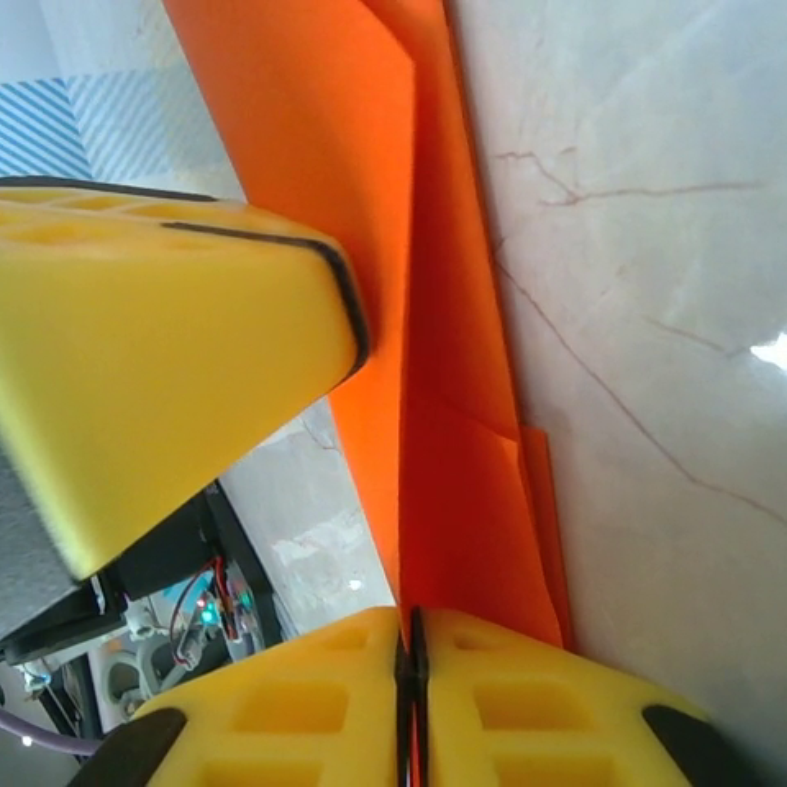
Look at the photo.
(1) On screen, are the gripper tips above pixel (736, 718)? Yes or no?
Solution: yes
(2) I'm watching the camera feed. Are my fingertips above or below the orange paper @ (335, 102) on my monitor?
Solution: below
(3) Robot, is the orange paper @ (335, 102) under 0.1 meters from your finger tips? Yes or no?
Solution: yes
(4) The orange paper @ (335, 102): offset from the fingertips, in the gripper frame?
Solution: left 0.009 meters, then up 0.070 meters, then forward 0.015 meters
